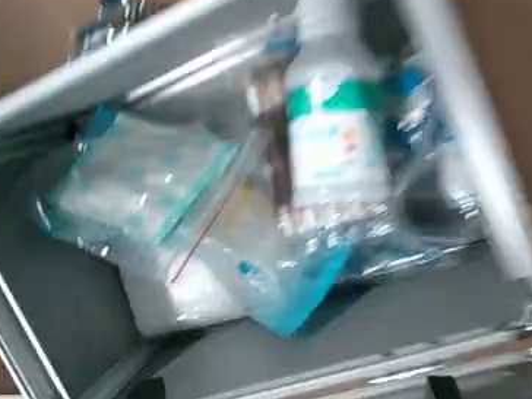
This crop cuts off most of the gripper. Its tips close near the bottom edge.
**Question:** Tell me how to nudge the arm so it's aiming right at the disinfectant at (329, 124). No need to be exact.
**Answer:** Right 8mm, up 73mm

**Question:** How far does the hand need to go straight ahead to be even with the disinfectant at (329, 124)? No need to be exact.
**Answer:** 99mm

